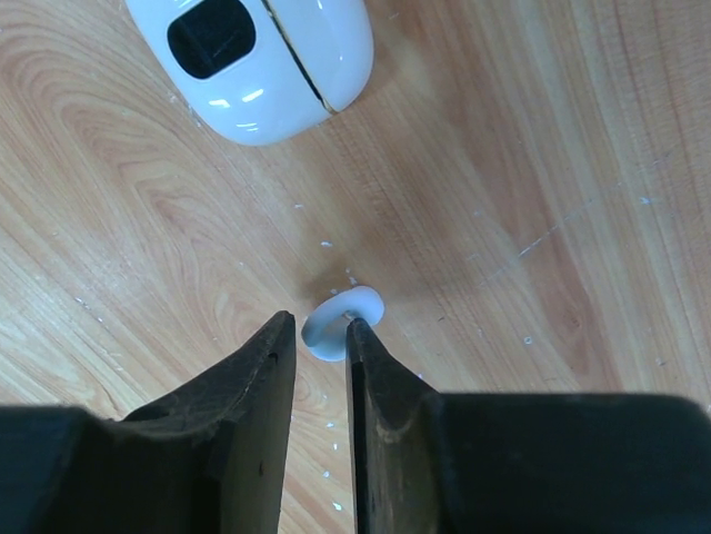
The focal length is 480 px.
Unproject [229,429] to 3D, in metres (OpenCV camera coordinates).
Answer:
(-0.017, 0.022, 0.064)

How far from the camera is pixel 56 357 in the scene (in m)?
0.184

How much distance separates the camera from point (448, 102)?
0.121 m

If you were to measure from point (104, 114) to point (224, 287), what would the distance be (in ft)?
0.207

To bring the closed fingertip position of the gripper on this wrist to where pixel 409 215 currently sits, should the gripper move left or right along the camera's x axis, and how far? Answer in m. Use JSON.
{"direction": "right", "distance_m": 0.027}

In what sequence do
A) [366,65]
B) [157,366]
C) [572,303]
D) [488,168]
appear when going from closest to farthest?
[366,65]
[488,168]
[572,303]
[157,366]

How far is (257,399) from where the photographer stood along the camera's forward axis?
3.28 inches

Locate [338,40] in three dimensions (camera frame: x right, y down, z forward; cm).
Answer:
(-0.4, -4.6, 9.6)

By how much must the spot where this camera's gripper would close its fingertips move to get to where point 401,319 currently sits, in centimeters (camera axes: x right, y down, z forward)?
(2.7, 0.1, 1.2)

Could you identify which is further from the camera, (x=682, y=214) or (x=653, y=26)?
(x=682, y=214)

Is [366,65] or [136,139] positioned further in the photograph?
[136,139]

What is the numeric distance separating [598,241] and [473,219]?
0.121 feet

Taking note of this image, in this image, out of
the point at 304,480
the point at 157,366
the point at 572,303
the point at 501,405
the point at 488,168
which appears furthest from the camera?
the point at 304,480

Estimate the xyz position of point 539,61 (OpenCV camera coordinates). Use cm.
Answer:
(4.4, -4.9, 11.4)

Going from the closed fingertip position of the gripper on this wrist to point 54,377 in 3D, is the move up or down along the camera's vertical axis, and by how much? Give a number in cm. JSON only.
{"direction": "down", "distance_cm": 2.8}

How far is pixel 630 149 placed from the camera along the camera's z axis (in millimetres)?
124

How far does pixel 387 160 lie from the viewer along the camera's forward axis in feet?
0.427

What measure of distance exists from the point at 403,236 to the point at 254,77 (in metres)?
0.065

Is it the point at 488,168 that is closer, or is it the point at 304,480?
the point at 488,168

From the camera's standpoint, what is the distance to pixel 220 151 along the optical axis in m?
0.132

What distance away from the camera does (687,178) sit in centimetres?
12.8

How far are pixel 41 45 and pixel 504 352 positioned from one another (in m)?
0.165

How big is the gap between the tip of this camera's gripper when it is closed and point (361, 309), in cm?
1.5

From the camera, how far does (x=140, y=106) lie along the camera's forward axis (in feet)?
0.413

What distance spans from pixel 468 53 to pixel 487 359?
0.333 ft

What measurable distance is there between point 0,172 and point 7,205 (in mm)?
11

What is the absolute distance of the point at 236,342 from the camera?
0.173 m
